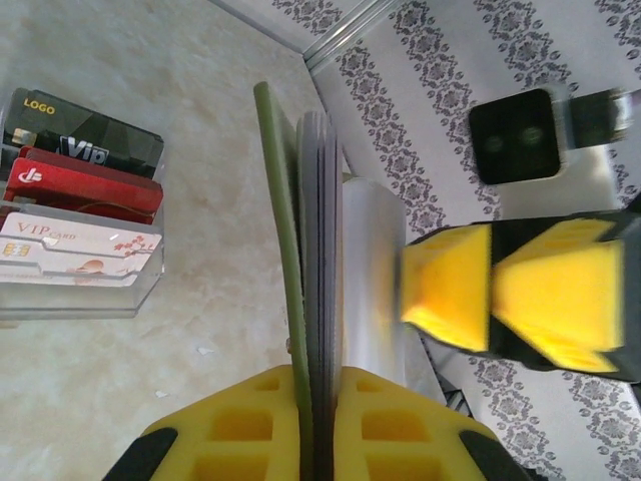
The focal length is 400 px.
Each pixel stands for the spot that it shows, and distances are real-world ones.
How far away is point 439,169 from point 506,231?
57.7 centimetres

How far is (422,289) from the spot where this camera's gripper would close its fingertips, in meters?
0.064

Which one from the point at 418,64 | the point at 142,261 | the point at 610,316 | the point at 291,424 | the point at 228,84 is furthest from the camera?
the point at 418,64

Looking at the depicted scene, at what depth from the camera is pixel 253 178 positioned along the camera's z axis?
0.491m

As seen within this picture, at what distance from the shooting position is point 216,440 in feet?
0.220

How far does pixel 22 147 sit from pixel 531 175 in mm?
276

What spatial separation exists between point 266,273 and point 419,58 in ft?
1.793

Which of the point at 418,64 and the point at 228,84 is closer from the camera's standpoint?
the point at 228,84

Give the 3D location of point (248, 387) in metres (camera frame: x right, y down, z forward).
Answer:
(-0.013, 0.029, 0.080)

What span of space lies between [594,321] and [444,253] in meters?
0.050

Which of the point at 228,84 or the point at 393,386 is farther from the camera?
the point at 228,84

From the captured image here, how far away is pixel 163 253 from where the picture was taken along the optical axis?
339mm

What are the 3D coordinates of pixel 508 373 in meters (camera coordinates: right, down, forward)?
(0.337, 0.224, 0.677)

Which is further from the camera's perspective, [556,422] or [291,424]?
[556,422]

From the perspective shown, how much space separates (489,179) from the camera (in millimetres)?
203

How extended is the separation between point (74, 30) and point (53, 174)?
0.218 metres

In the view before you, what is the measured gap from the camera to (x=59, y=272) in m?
0.252

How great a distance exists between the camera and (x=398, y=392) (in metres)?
0.078

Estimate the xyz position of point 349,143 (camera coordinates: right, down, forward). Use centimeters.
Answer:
(7.4, -21.0, 82.7)

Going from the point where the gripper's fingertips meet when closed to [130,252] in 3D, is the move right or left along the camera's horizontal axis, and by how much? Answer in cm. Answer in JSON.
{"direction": "left", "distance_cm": 12.8}

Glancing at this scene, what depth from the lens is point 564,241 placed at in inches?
5.09

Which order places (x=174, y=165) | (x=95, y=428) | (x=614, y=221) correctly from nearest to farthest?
(x=614, y=221) → (x=95, y=428) → (x=174, y=165)

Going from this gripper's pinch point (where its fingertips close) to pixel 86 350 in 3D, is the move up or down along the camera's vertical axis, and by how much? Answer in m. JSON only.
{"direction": "down", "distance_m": 0.037}

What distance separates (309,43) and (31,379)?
779mm

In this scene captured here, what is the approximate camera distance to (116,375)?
0.887 ft

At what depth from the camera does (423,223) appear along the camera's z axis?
0.750 m

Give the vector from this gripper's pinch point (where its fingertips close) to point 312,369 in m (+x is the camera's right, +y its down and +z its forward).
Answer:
(-0.001, -0.011, -0.022)
